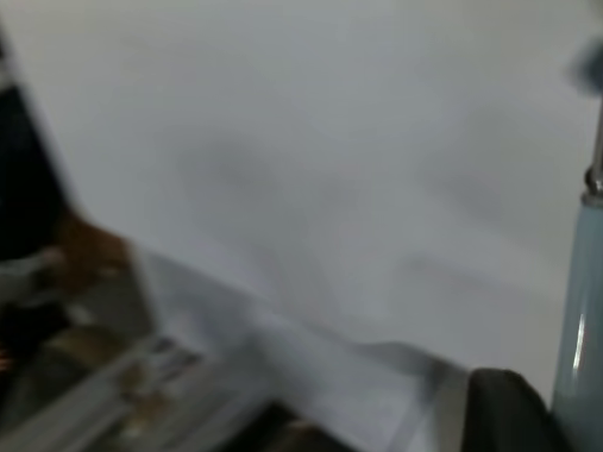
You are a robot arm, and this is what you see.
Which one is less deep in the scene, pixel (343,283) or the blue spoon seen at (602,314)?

blue spoon seen at (602,314)

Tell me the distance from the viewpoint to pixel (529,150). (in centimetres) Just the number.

37

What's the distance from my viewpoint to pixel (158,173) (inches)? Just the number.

25

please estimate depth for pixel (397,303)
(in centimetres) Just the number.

50

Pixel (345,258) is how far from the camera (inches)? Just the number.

20

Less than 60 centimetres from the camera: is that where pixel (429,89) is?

Yes.

